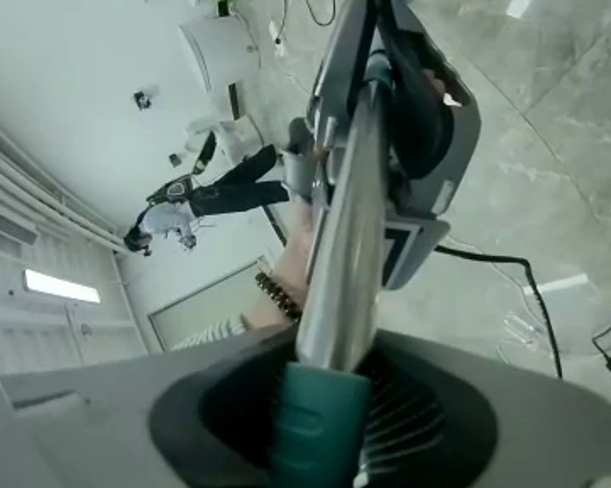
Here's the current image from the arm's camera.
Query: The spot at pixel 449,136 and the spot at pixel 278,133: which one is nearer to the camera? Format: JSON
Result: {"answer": "spot at pixel 449,136"}
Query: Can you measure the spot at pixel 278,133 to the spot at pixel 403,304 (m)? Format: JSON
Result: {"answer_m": 1.7}
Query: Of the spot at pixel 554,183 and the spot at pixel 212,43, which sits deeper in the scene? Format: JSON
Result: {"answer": "spot at pixel 212,43"}
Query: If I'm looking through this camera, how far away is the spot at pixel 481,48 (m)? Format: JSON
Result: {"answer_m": 0.4}
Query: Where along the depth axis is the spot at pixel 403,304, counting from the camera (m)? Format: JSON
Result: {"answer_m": 1.5}
